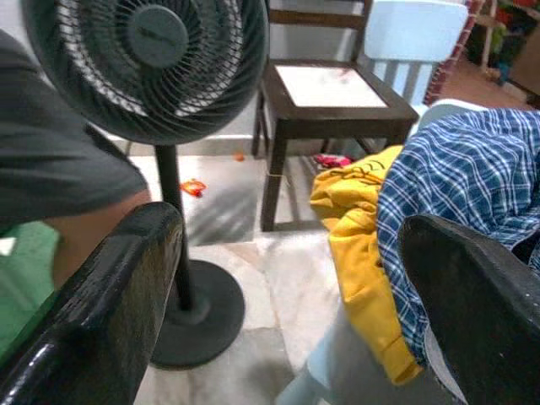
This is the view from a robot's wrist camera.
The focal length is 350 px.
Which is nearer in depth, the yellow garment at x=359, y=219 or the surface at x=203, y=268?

The yellow garment at x=359, y=219 sits closer.

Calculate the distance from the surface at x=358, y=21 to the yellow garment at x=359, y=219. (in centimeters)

About 99.5 centimetres.

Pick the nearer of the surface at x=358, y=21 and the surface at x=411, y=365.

The surface at x=411, y=365 is closer.

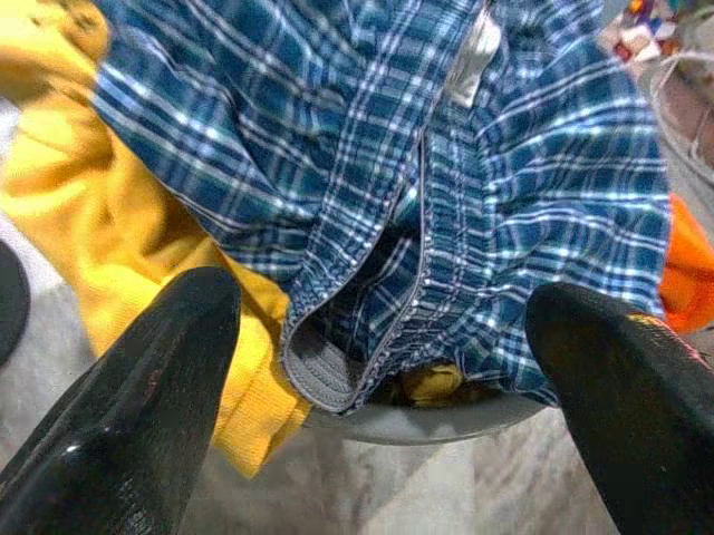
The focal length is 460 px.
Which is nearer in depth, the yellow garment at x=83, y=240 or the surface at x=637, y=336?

The surface at x=637, y=336 sits closer.

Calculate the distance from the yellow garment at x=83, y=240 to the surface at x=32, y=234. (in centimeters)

About 2.2 centimetres.

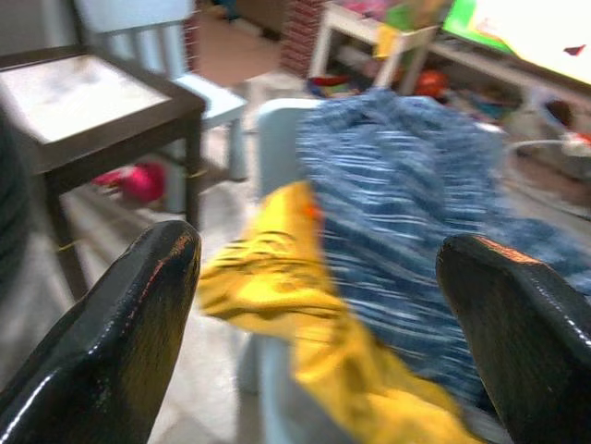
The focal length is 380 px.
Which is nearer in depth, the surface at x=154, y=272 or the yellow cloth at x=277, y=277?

The surface at x=154, y=272 sits closer.

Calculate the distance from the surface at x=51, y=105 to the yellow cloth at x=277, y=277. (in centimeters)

About 67.4 centimetres.

